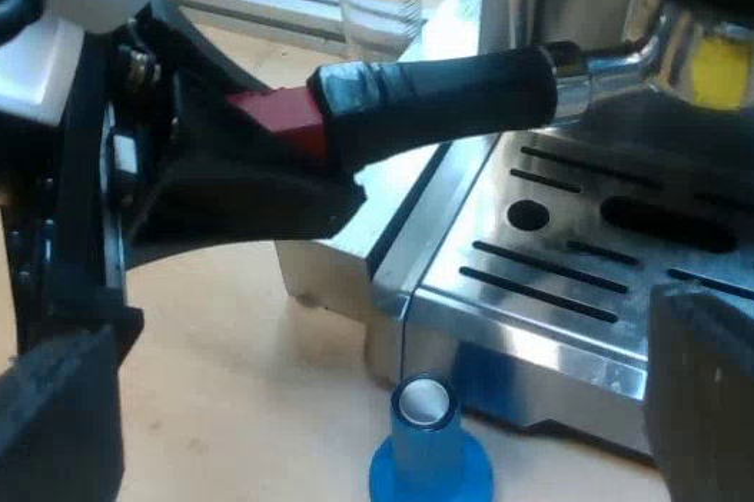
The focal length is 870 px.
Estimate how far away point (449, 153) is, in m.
0.427
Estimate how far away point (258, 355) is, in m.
0.416
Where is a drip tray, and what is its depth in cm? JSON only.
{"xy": [527, 309], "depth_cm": 35.1}
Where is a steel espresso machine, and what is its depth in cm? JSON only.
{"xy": [501, 262], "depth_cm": 36.9}
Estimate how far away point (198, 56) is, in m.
0.250
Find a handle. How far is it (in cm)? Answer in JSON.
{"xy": [384, 109], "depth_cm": 25.0}
